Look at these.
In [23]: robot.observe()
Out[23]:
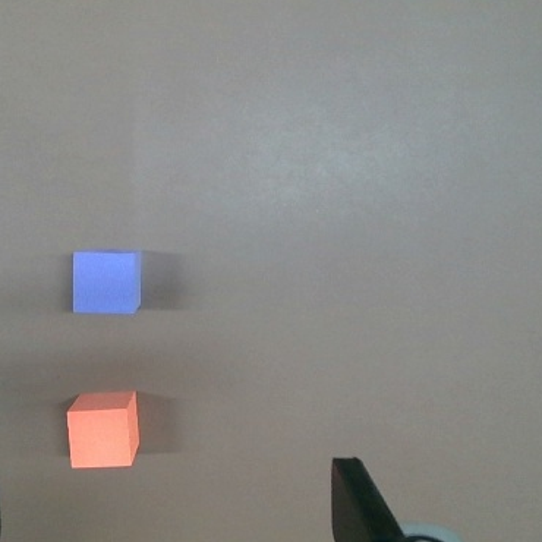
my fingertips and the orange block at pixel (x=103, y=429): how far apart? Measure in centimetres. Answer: 43.2 centimeters
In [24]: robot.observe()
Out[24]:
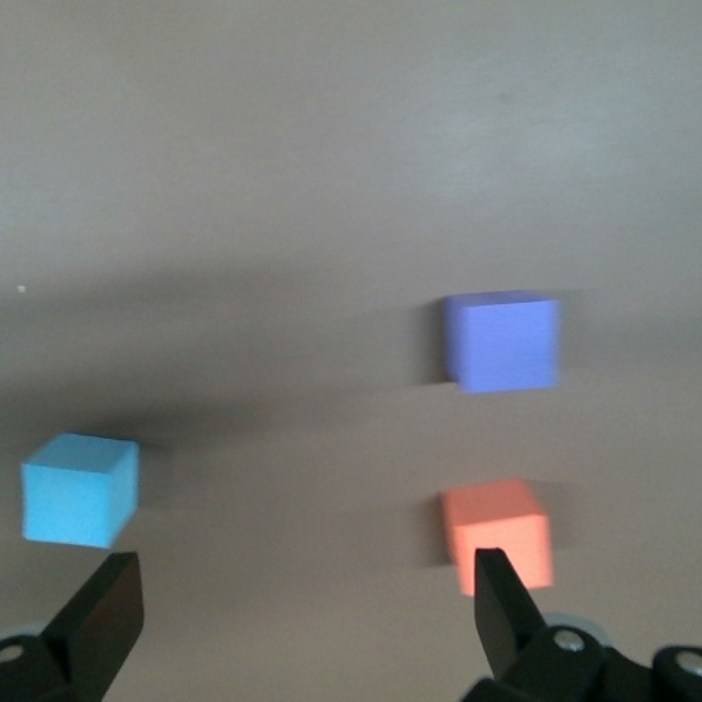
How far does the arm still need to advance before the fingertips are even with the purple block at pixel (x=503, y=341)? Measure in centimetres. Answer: 21.5 centimeters
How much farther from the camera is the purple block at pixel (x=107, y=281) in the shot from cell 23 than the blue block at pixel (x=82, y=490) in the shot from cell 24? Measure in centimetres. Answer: 15.1 centimeters
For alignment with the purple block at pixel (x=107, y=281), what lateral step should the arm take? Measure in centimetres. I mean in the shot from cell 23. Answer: 7.8 centimeters to the left
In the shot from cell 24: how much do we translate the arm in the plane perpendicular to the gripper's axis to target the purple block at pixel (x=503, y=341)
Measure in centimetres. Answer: 11.7 centimeters to the right, 4.3 centimeters up
